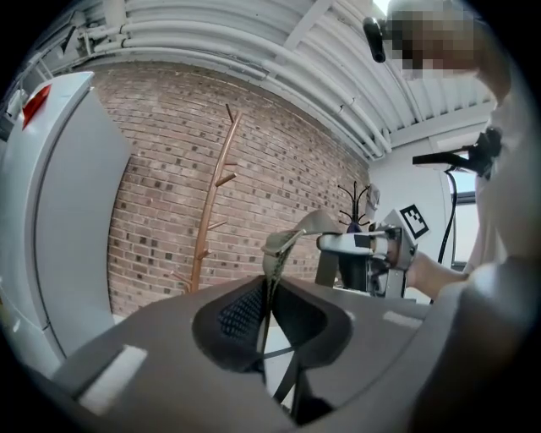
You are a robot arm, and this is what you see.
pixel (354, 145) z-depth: 153 cm.
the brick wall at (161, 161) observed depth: 63 cm.
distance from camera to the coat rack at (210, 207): 45 cm.
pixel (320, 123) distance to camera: 127 cm.
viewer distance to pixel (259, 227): 89 cm.
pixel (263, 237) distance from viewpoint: 90 cm.
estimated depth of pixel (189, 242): 70 cm.
